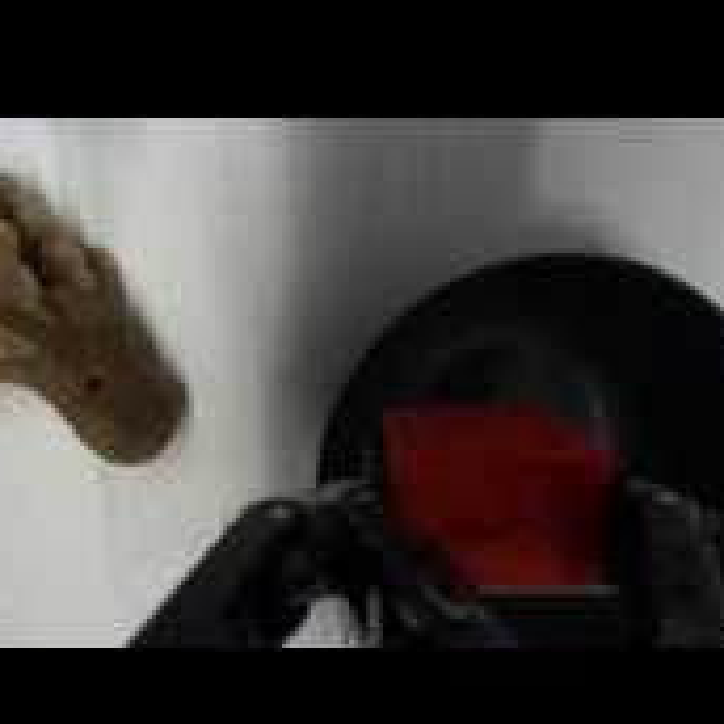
Which is nearer to the camera, would you say: the red cube at pixel <494, 494> or the black bowl at pixel <700, 380>?
Answer:
The red cube
Which is nearer to the camera, would you say: the spot at <48, 582> or the spot at <498, 279>?
Answer:
The spot at <498, 279>
Which is nearer to the camera, would you say: the spot at <570, 334> or the brown stuffed toy at pixel <39, 317>?
Answer:
The brown stuffed toy at pixel <39, 317>
Which is nearer to the camera, would you say: the spot at <98, 364> or the spot at <444, 237>?
Answer:
The spot at <98, 364>
How far does the spot at <591, 191> lie from the point of view of this shot?
Answer:
9.0in
I want to know how far the brown stuffed toy at pixel <39, 317> is from the red cube at pixel <494, 494>.
Answer:
6.7in
